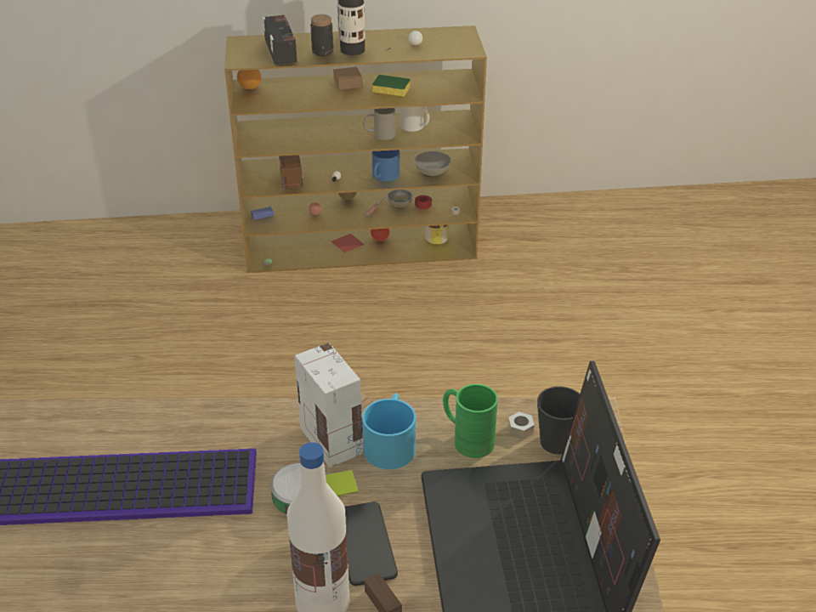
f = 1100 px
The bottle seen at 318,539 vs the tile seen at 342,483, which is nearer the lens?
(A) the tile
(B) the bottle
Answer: (B) the bottle
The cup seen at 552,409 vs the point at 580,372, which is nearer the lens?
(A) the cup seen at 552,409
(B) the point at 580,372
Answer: (A) the cup seen at 552,409
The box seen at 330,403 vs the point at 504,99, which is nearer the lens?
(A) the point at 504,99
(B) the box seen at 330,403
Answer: (B) the box seen at 330,403
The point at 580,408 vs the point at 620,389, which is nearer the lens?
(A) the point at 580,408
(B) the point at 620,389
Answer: (A) the point at 580,408
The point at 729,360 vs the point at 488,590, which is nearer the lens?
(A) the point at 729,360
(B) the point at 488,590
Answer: (B) the point at 488,590
